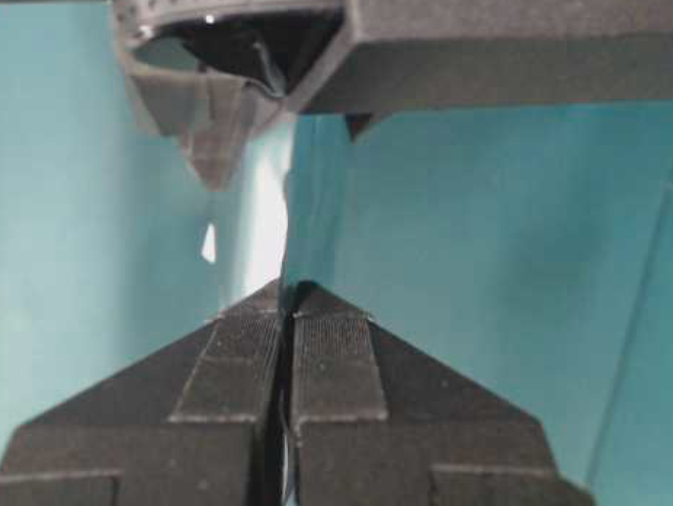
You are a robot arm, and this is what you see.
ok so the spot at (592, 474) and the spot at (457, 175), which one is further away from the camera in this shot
spot at (592, 474)
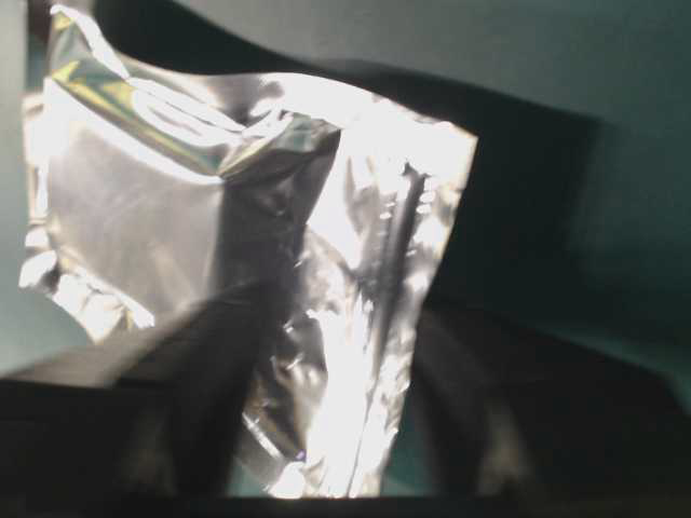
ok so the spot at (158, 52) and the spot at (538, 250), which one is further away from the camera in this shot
spot at (158, 52)
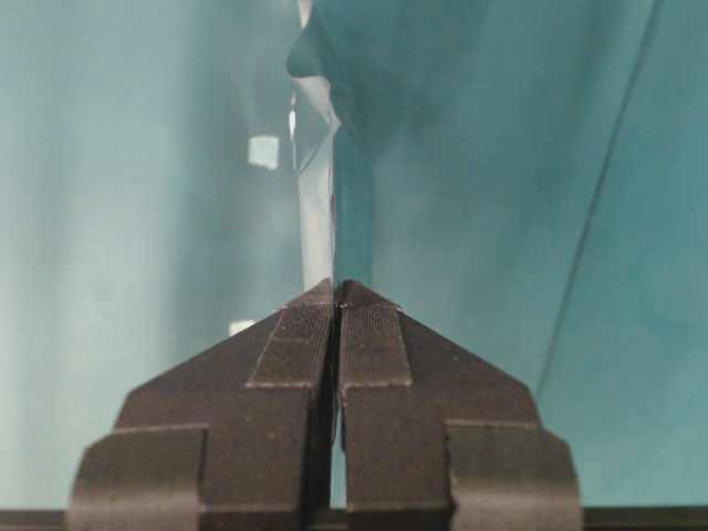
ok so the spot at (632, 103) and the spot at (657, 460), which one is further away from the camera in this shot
spot at (657, 460)
